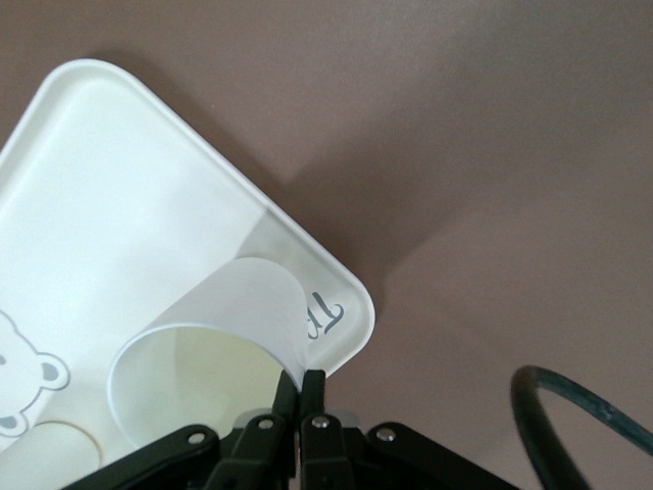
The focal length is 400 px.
Prompt: Which lies at the greater depth: pixel <606, 413> or pixel <215, 28>?
A. pixel <606, 413>
B. pixel <215, 28>
Response: A. pixel <606, 413>

Prompt: How long would a straight line from the tray at <122, 195> to pixel <195, 283> be?
A. 6.4 cm
B. 10.8 cm
C. 18.3 cm
D. 3.8 cm
Response: A. 6.4 cm

Prompt: I want the one farther from the camera, pixel <420, 348> or pixel <282, 279>.
A. pixel <282, 279>
B. pixel <420, 348>
Response: B. pixel <420, 348>

Prompt: Estimate the distance between the camera and the tray at <122, 195>.
A. 11.6 cm
B. 22.0 cm
Response: B. 22.0 cm

Prompt: Tell me the distance from the viewpoint to pixel <620, 413>.
A. 25.7 cm
B. 119.1 cm
C. 55.3 cm
D. 11.9 cm
Response: A. 25.7 cm

